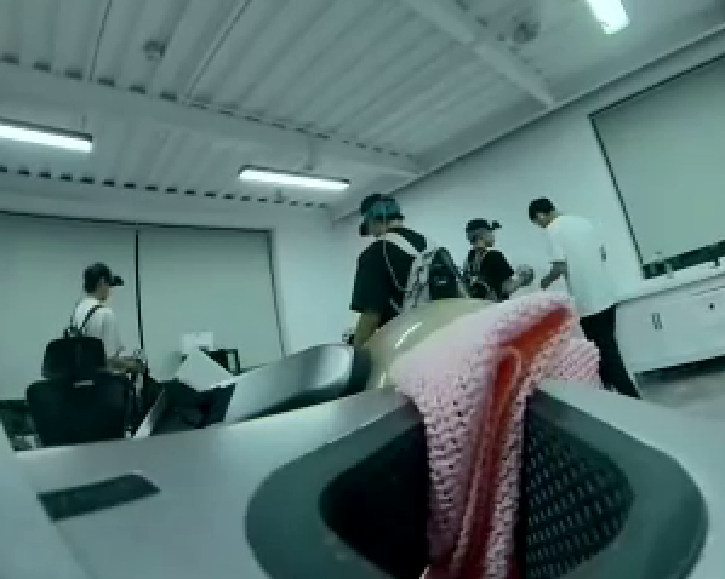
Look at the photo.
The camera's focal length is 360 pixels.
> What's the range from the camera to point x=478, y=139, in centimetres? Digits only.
358.6
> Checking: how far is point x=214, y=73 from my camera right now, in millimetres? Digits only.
2461
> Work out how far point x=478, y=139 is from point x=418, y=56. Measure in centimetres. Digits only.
146.8
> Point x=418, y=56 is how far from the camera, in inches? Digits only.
95.0
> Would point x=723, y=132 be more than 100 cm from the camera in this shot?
Yes.
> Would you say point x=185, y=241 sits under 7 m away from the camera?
Yes.
